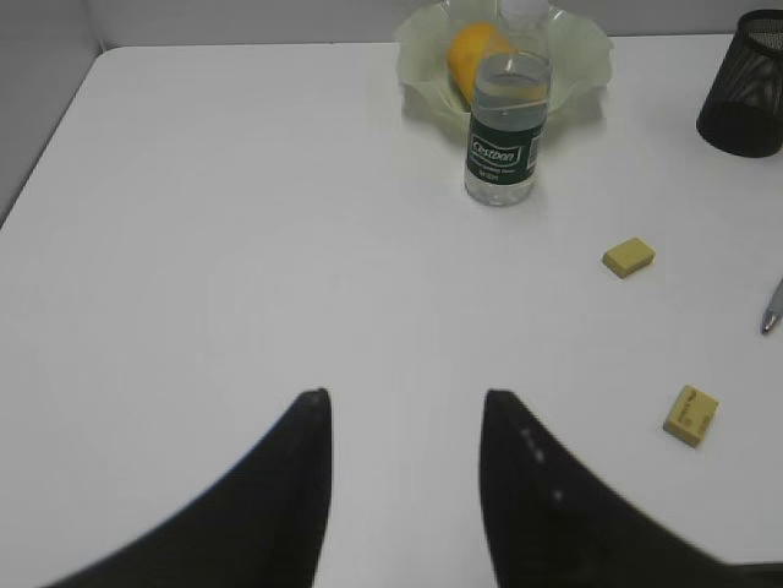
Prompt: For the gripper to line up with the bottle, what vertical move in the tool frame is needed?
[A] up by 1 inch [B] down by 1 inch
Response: [A]

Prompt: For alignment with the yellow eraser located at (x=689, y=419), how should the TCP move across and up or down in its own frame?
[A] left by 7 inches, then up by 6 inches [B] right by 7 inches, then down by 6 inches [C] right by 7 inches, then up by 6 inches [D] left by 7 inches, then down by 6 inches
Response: [B]

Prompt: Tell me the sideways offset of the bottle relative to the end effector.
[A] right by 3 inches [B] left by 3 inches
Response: [A]

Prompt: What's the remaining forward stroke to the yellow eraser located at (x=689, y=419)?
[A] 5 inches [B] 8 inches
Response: [B]

